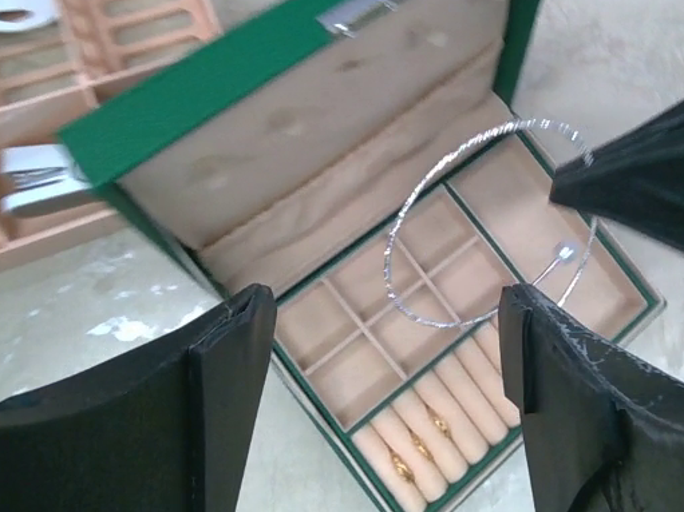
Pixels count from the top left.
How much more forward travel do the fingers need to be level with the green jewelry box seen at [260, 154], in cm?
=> 11.5
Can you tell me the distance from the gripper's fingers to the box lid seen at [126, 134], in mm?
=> 113
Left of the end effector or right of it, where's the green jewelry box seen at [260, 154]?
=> left
